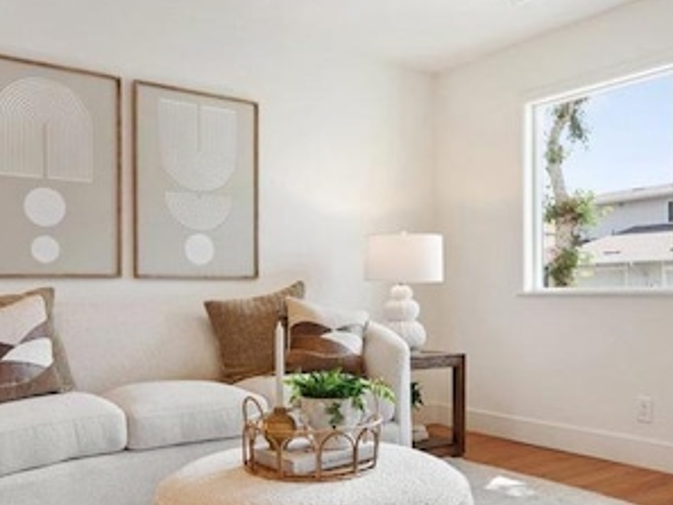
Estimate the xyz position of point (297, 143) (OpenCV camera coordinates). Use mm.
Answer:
(-224, -642, 4139)

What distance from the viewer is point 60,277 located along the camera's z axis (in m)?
3.30

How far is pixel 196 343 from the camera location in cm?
338

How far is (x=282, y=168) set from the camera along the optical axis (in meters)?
4.06

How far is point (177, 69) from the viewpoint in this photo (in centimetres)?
372

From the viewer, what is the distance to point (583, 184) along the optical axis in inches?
156

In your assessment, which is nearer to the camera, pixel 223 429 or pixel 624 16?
pixel 223 429

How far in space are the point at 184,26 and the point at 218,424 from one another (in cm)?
220

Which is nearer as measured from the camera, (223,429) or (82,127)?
(223,429)

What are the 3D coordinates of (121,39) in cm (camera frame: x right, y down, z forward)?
(-108, -107, 356)

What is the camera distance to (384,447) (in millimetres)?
2064

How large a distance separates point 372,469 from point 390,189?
2.91m

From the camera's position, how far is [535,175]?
13.8 feet

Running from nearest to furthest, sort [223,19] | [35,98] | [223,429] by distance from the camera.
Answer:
[223,429] < [35,98] < [223,19]

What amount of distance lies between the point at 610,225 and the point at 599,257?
19 centimetres

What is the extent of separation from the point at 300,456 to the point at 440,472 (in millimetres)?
409

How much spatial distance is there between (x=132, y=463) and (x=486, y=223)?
2736 mm

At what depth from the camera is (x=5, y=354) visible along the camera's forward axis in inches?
101

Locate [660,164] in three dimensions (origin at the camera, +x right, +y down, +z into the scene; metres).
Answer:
(1.71, -0.46, 3.54)

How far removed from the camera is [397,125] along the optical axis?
461 centimetres

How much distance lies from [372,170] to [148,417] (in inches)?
95.7

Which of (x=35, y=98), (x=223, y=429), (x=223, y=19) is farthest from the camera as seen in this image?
(x=223, y=19)
